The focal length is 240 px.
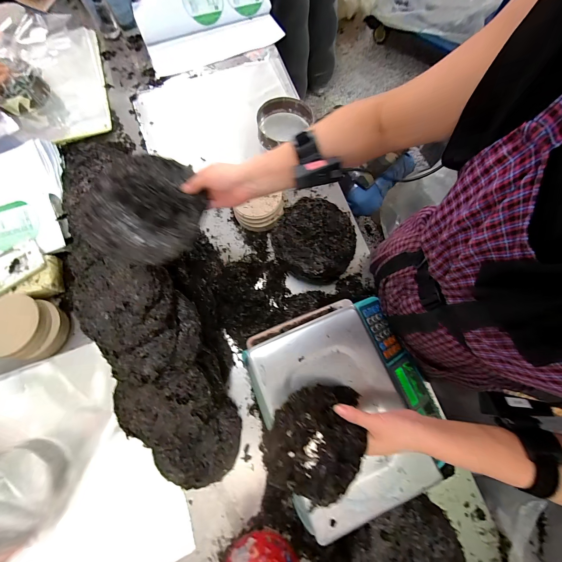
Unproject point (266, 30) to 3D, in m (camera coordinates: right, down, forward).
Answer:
(-0.060, -1.039, 1.010)

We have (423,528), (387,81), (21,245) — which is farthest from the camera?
(387,81)

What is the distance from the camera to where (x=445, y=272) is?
31.3cm

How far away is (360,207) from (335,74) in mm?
1588

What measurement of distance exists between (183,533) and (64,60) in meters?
1.39

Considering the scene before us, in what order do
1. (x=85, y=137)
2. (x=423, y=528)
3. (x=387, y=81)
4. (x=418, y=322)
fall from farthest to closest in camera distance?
(x=387, y=81) > (x=85, y=137) > (x=423, y=528) > (x=418, y=322)

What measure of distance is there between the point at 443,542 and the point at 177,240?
2.367 feet

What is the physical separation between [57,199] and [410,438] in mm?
988

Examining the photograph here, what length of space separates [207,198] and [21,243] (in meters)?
0.58

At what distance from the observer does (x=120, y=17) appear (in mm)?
894

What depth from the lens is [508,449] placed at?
288 millimetres

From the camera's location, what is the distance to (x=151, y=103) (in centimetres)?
83.8

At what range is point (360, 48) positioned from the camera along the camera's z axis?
1954 mm

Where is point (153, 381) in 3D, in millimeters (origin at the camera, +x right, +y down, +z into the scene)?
(-250, 197, 479)

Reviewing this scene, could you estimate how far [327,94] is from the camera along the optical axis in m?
1.82

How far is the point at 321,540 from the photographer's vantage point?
385 millimetres

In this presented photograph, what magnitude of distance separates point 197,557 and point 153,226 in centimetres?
68.8

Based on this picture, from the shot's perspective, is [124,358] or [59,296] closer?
[124,358]

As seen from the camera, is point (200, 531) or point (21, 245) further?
point (21, 245)

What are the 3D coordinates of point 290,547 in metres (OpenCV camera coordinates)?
(0.019, 0.546, 0.500)

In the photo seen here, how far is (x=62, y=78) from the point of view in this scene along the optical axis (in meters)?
0.84

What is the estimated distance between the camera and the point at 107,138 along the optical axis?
2.615 ft

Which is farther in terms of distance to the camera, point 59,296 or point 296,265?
point 59,296
